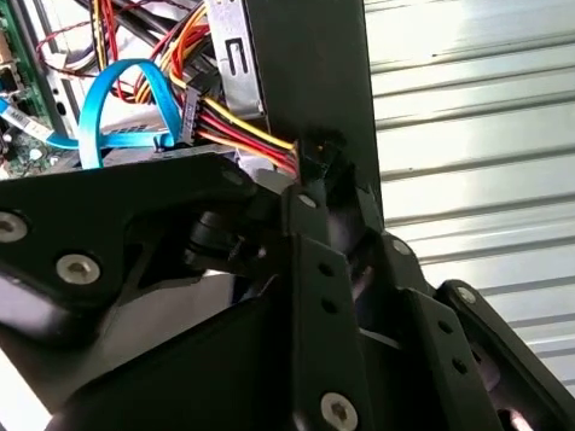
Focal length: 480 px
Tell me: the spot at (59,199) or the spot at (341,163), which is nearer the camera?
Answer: The spot at (59,199).
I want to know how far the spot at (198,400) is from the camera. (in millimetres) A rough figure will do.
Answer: 66 millimeters.
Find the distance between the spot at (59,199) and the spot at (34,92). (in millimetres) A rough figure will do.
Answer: 270 millimeters.
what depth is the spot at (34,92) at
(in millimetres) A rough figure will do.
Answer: 306 millimeters.
